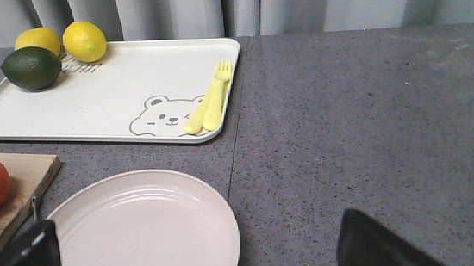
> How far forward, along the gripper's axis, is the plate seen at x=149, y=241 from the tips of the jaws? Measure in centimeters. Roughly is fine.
About 25 cm.
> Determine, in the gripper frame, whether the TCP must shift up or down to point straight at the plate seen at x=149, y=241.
Down.
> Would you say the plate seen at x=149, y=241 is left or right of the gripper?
Left.
